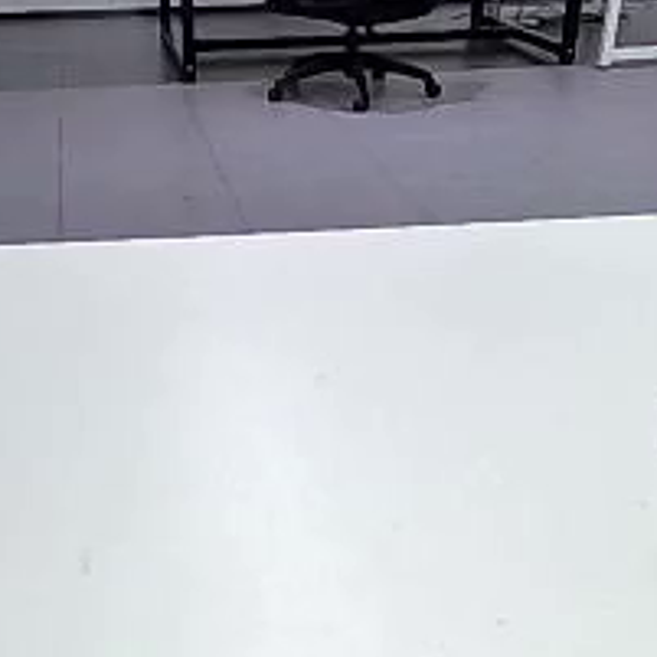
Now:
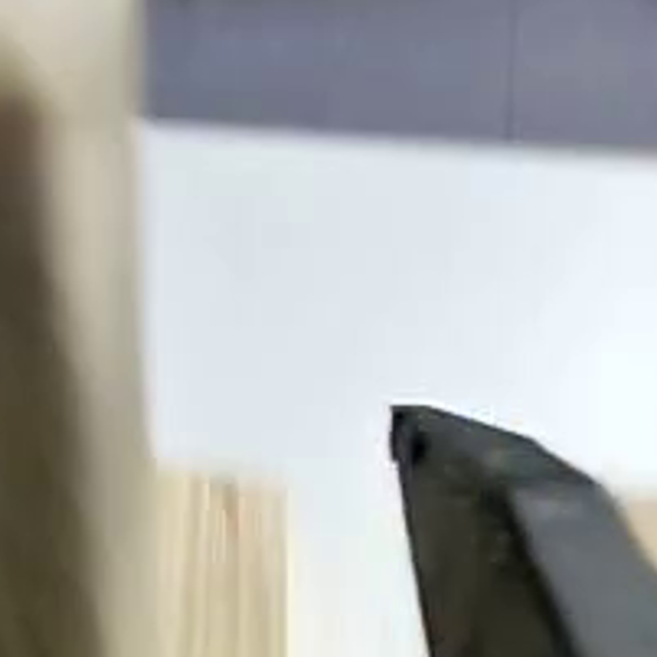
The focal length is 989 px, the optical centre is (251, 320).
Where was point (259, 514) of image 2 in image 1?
out of view
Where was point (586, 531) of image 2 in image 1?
on the gripper
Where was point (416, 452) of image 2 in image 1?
on the gripper
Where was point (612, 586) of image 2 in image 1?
on the gripper
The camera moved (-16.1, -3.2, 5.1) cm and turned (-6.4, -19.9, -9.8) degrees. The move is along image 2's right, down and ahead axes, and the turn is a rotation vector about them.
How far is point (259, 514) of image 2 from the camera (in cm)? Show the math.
Match in image 1: out of view, so can't triangulate
Depth by eye ≈ 21.8 cm
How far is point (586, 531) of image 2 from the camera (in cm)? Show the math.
Match in image 1: it moves with the camera, so can't triangulate
Depth by eye ≈ 7.0 cm
